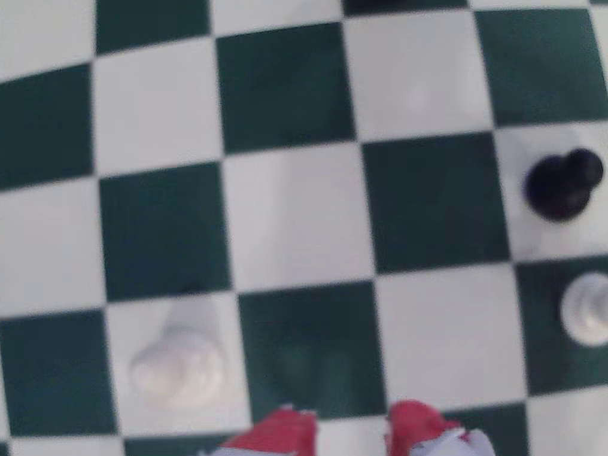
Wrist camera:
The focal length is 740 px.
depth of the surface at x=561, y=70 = 19.7 cm
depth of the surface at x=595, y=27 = 19.7 cm
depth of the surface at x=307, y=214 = 19.7 cm
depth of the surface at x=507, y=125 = 19.6 cm
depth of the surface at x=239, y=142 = 20.2 cm
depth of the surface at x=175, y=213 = 20.0 cm
